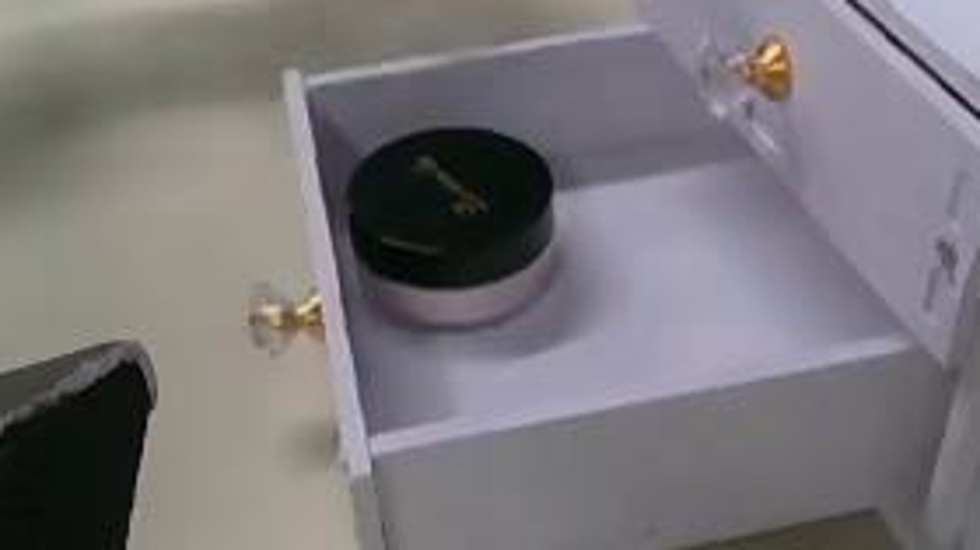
the compact at (x=449, y=208) aperture needed - 0.049 meters
camera-to-compact at (x=449, y=208) distance - 0.342 meters
